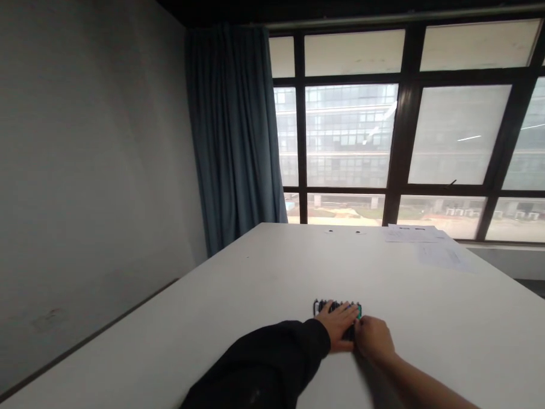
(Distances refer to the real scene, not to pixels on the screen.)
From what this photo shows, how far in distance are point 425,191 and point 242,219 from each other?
163.4cm

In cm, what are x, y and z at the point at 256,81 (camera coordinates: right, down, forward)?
(-10.2, -121.6, 147.8)

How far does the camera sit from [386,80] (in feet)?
4.24

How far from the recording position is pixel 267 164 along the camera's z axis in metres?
1.60

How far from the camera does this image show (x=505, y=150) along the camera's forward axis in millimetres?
1023

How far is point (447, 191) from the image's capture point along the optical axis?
1.30m

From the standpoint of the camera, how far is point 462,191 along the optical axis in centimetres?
126.4

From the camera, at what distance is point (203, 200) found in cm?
179.2

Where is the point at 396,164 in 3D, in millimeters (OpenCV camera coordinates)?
(1010, -442, 1350)

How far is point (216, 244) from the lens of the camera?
1.90 m

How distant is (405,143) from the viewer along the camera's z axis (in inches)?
50.83

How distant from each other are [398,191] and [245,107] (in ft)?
5.02

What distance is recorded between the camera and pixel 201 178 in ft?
5.78

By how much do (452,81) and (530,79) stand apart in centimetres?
49.2

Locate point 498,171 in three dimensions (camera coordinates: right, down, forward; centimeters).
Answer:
(177.7, -36.1, 109.0)
